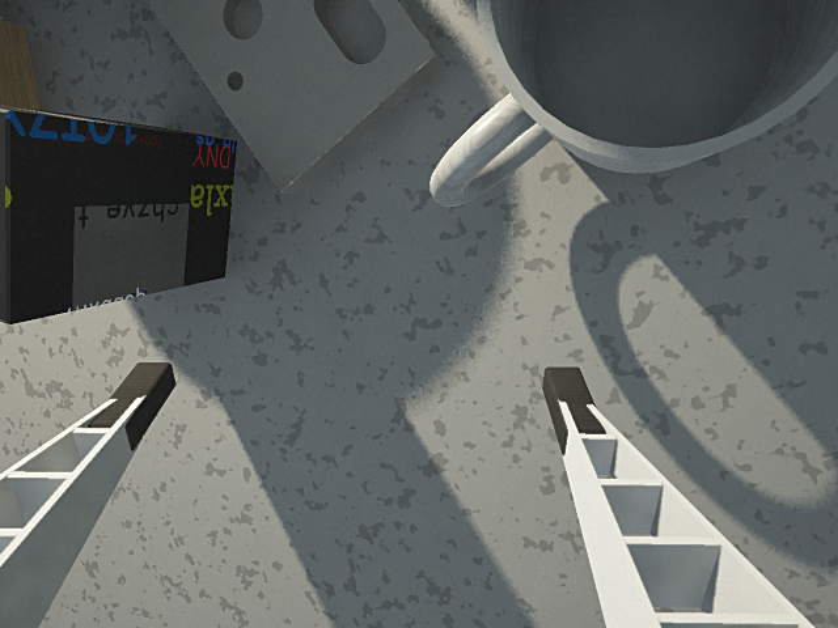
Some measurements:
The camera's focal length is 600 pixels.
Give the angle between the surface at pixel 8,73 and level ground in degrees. 90
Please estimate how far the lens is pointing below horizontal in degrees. 69
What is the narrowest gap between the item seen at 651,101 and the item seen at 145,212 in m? 0.102
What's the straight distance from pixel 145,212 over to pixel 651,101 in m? 0.178
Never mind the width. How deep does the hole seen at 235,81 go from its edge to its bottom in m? 0.004
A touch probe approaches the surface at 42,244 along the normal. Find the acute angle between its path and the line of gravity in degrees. 90
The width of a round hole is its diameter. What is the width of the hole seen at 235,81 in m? 0.007
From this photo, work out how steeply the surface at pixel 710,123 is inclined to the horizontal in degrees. 0
